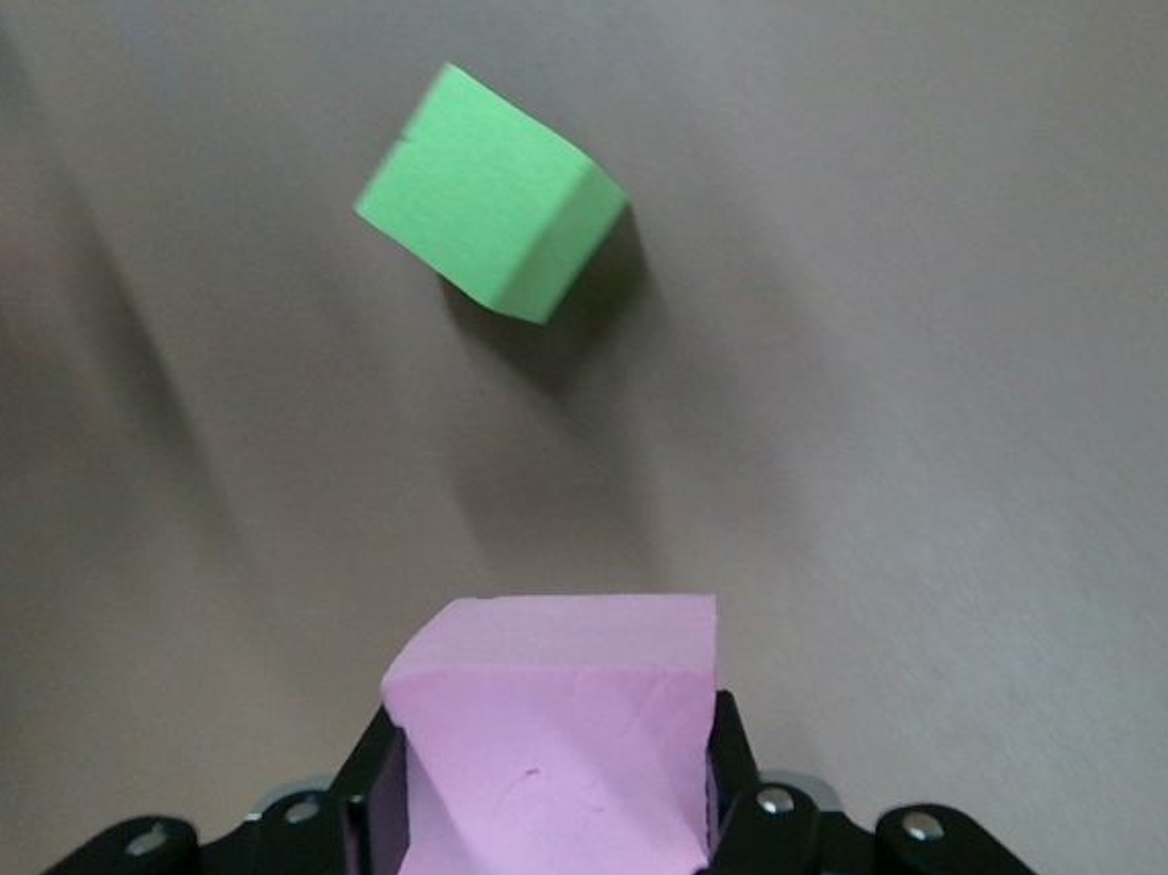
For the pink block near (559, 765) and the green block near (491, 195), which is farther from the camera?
The green block, by depth.
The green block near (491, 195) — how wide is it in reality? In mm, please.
Best guess: 79 millimetres.
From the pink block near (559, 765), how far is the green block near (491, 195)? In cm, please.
Somewhere around 19 centimetres.
